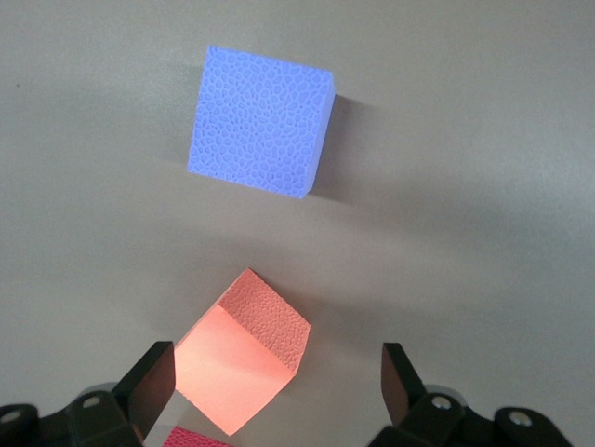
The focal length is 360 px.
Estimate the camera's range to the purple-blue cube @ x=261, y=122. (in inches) 7
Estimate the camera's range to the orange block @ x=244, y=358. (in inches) 8
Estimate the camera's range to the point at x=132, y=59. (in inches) 9
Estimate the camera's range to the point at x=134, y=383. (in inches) 5
